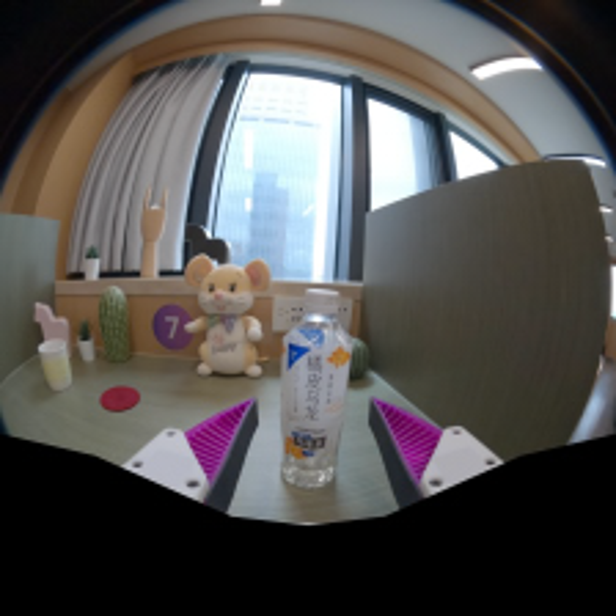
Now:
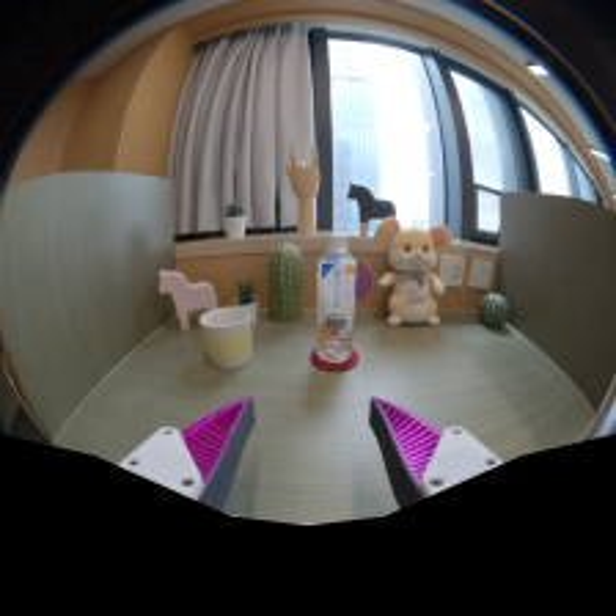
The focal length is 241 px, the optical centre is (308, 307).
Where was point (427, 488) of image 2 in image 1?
on the gripper
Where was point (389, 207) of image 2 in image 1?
[221, 246]
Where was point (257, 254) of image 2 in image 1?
[101, 295]
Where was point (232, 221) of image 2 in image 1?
[88, 262]
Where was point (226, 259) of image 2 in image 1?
[83, 299]
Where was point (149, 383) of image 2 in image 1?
[19, 388]
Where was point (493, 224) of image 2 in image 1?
hidden
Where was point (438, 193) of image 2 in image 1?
[329, 233]
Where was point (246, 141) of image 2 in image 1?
[128, 184]
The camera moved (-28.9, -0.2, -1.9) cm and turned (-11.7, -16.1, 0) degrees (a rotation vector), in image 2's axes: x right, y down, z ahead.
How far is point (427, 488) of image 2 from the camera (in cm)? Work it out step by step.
In image 1: it moves with the camera, so can't triangulate
Estimated depth ~ 5.7 cm
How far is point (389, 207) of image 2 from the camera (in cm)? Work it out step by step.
In image 1: (221, 246)
Lens distortion: too large to triangulate
Estimated depth ~ 60.4 cm
